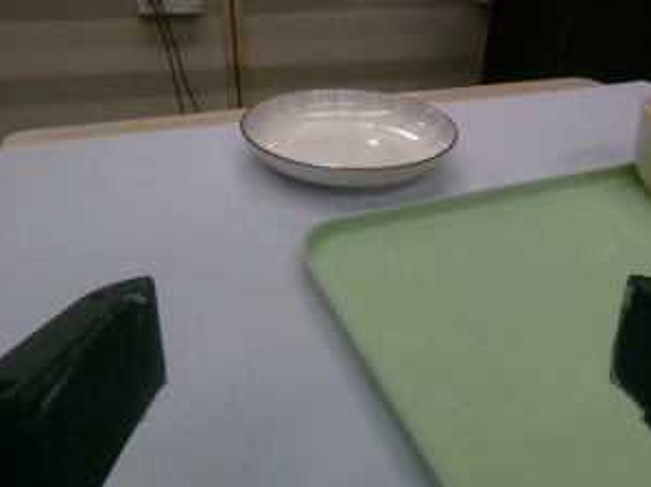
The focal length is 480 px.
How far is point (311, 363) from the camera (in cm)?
23.3
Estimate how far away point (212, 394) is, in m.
0.21
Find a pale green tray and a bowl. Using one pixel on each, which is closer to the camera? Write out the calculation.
Pale green tray: pixel (472, 280), depth: about 28.5 cm
Bowl: pixel (339, 136), depth: about 44.1 cm
Comparison: 28.5 < 44.1
Closer to the camera: pale green tray
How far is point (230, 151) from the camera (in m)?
0.42
